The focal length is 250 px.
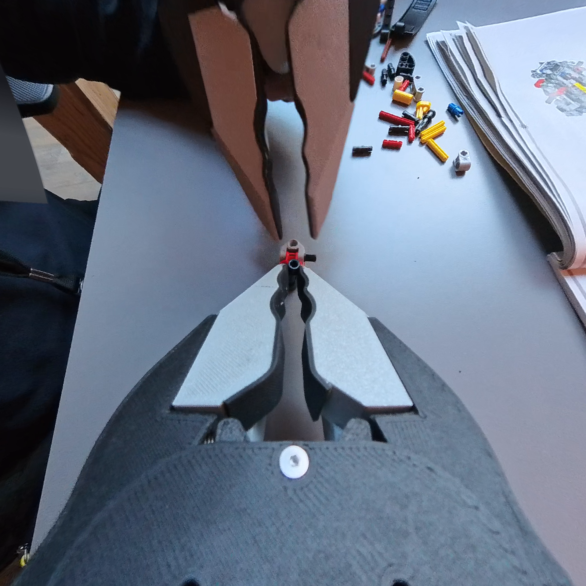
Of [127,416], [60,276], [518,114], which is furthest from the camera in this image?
[60,276]

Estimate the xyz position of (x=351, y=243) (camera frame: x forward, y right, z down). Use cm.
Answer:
(17.8, 4.3, -3.6)

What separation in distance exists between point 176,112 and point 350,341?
29.0 cm

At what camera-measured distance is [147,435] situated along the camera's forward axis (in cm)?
5.8

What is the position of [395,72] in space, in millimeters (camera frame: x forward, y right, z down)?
(230, 96, -206)

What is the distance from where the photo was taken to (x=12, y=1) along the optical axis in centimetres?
19.9

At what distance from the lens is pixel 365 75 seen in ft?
0.763

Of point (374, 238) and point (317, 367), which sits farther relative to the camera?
point (374, 238)

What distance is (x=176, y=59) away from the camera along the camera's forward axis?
0.110 meters

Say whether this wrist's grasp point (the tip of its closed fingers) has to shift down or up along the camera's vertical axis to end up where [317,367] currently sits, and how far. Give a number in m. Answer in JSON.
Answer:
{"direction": "down", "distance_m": 0.037}

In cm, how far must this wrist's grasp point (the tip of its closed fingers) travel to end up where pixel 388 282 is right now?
6.6

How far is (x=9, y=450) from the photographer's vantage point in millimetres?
209

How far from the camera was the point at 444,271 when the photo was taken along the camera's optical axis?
0.538 ft

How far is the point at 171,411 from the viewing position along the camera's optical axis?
0.207 feet

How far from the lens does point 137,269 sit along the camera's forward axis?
187 millimetres

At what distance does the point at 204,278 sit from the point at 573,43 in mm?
384

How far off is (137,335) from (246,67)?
166mm

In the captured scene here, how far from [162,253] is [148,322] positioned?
2.14 inches

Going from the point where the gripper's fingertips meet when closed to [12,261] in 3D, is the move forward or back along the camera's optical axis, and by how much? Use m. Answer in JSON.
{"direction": "forward", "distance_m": 0.042}

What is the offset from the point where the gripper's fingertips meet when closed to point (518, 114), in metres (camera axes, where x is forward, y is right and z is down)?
(0.034, 0.172, -0.122)

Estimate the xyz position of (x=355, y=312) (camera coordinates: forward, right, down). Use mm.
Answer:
(98, 25, 8)

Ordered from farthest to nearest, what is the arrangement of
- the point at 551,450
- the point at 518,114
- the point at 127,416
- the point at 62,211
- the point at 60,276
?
the point at 62,211 > the point at 60,276 > the point at 518,114 > the point at 551,450 > the point at 127,416

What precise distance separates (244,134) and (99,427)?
187 millimetres

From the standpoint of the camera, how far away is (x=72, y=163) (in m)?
1.259

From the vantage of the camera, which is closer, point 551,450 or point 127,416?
point 127,416

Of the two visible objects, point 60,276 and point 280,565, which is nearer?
point 280,565
